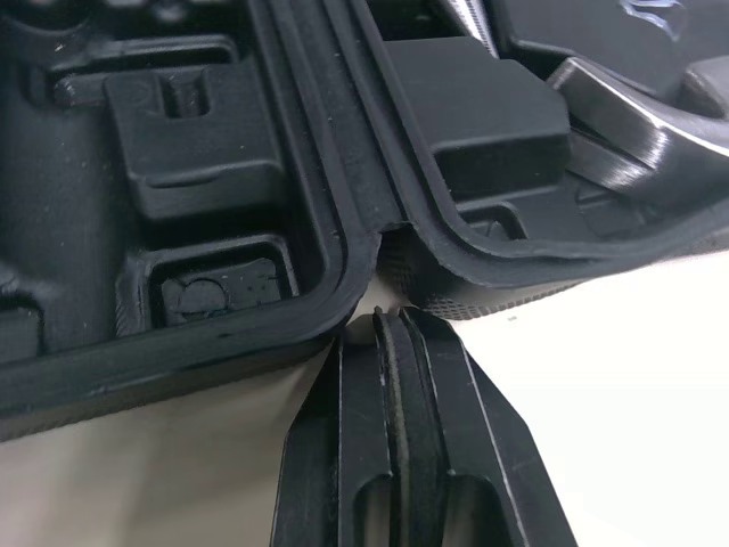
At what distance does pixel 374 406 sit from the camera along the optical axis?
65 millimetres

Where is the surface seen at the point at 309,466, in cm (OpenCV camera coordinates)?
(-0.7, 2.5, 5.9)

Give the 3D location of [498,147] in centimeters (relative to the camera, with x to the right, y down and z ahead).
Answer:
(2.8, -2.6, 9.5)

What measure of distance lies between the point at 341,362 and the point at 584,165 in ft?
0.284

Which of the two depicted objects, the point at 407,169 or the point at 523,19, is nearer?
the point at 407,169

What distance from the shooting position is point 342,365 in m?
0.068

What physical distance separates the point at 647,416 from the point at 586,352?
0.021 metres

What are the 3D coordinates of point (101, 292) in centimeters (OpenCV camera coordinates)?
(-4.9, 0.4, 8.3)

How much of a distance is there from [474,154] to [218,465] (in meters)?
0.081

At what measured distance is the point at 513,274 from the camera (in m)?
0.079

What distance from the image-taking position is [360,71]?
8.9cm

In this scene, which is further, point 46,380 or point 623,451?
point 623,451

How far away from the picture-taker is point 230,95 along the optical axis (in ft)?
0.306

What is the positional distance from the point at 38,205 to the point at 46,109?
0.027m

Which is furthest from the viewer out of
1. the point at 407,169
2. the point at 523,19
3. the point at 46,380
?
the point at 523,19

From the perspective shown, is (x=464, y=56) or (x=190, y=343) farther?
(x=464, y=56)

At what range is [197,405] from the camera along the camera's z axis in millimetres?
91

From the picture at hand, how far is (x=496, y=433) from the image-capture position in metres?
0.062

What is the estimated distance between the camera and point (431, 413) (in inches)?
2.49

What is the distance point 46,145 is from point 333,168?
65 mm

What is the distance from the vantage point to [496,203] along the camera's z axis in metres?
0.106

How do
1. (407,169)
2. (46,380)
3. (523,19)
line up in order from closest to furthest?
(46,380)
(407,169)
(523,19)
